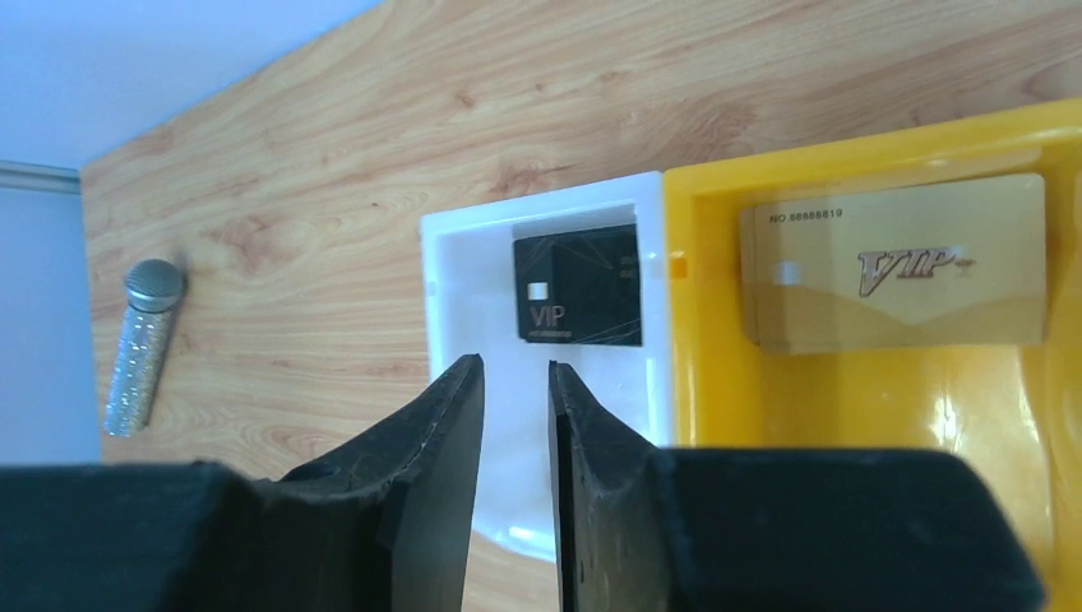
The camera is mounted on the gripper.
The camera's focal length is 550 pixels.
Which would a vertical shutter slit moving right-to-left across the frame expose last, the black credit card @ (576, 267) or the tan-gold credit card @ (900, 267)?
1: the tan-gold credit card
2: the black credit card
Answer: 2: the black credit card
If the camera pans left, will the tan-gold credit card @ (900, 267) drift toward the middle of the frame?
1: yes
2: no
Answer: 2: no
